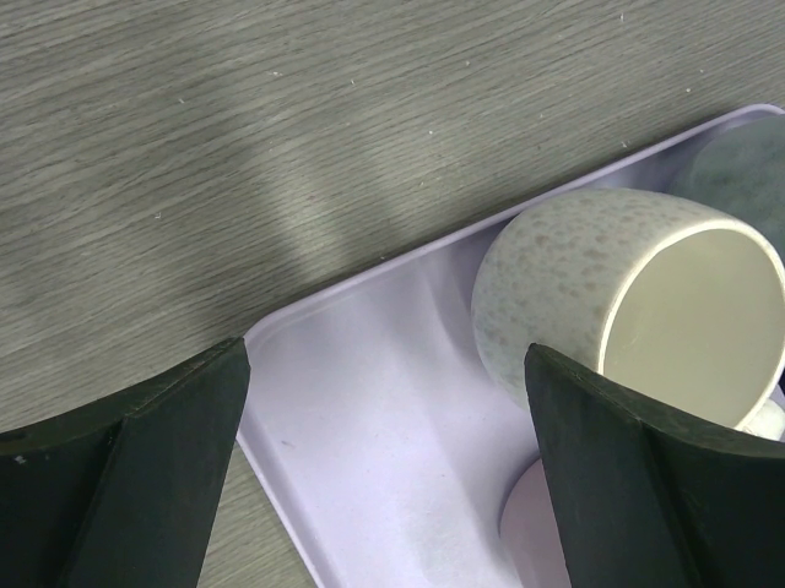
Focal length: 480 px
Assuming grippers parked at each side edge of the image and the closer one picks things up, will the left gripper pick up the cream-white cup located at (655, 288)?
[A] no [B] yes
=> [A] no
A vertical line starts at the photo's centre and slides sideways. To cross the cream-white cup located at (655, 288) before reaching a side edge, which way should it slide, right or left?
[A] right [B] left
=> [A] right
